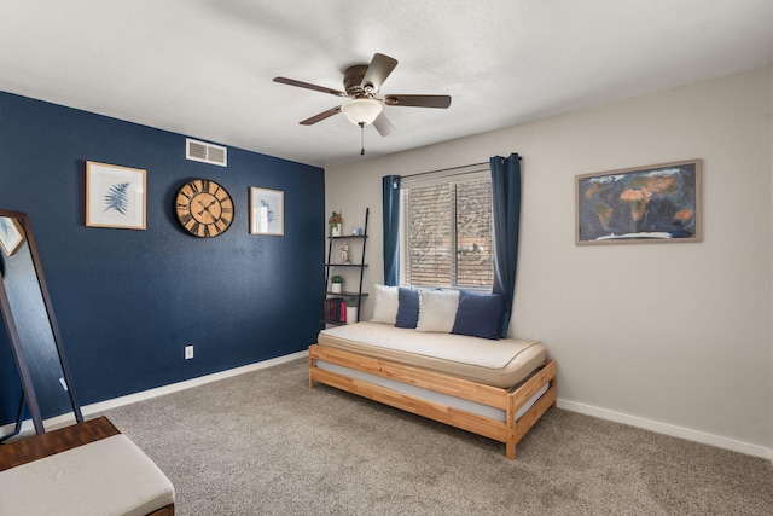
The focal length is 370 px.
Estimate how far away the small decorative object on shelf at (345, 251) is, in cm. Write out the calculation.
Edges: (344, 241), (346, 264)
Real size ~ 29.8 cm
Apparent size = sqrt((346 - 344)**2 + (264 - 241)**2) = 23 px
Depth = focal length * real size / apparent size = 370 * 29.8 / 23 = 479.4 cm
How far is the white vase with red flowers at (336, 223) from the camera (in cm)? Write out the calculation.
Edges: (335, 211), (335, 236)
Real size ~ 33.6 cm
Apparent size = 236 - 211 = 25 px
Depth = focal length * real size / apparent size = 370 * 33.6 / 25 = 497.3 cm
